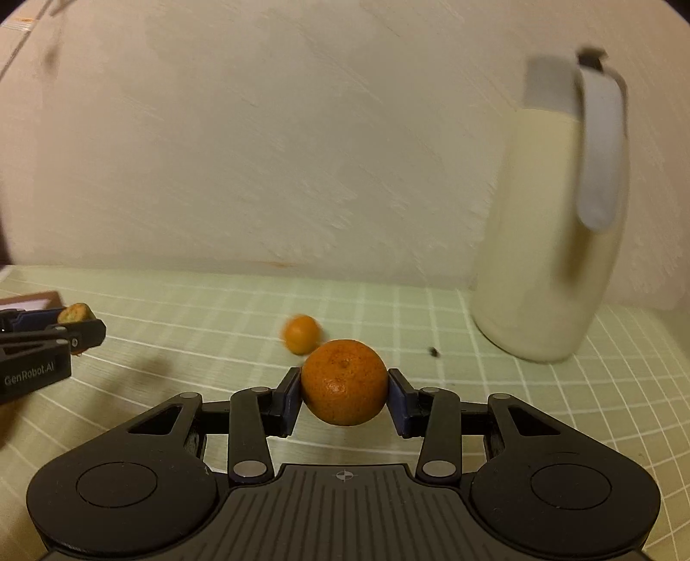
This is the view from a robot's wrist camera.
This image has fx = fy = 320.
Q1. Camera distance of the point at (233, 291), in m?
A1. 0.362 m

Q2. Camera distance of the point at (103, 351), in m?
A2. 0.267 m

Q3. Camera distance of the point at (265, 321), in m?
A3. 0.318 m

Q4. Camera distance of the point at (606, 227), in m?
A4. 0.146 m

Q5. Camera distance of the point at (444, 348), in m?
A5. 0.287 m

